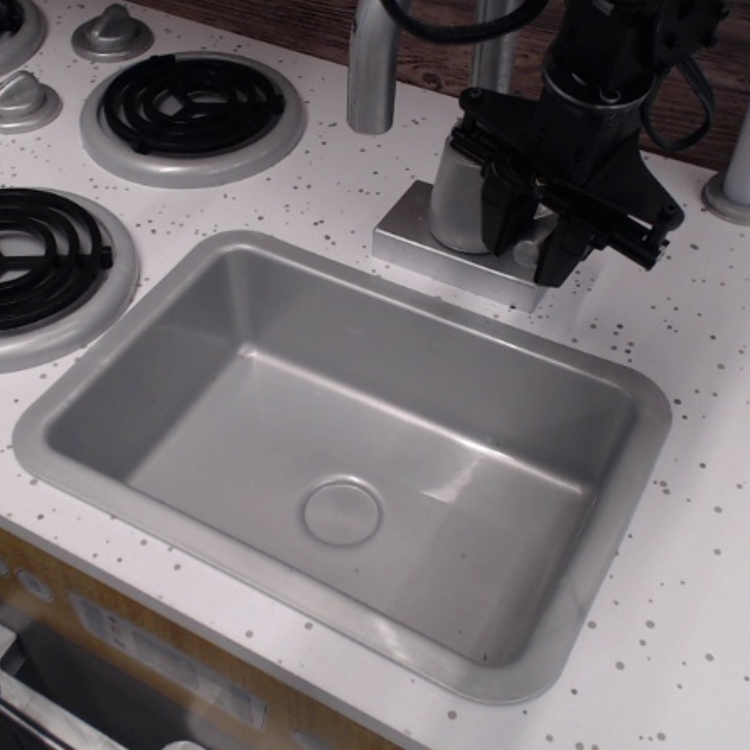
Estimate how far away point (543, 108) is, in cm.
38.6
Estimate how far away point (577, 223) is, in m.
0.41
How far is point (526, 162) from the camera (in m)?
0.43
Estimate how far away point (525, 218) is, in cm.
46.5
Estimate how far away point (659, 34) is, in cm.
33.2
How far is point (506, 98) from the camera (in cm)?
42.2
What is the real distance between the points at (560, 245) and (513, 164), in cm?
3.9
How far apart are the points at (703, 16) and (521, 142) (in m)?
0.09
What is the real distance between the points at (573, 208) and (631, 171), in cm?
2.6
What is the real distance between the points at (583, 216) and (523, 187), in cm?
3.3
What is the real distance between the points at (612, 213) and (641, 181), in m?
0.02
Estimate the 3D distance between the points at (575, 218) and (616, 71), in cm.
7.2
